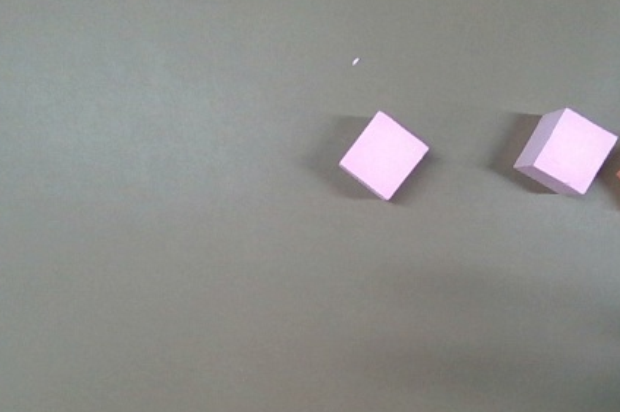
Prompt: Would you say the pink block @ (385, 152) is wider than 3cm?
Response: yes

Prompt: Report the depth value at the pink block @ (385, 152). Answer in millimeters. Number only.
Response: 541

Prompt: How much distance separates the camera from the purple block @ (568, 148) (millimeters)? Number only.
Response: 545

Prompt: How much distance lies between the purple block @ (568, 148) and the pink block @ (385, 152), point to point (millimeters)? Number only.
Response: 177

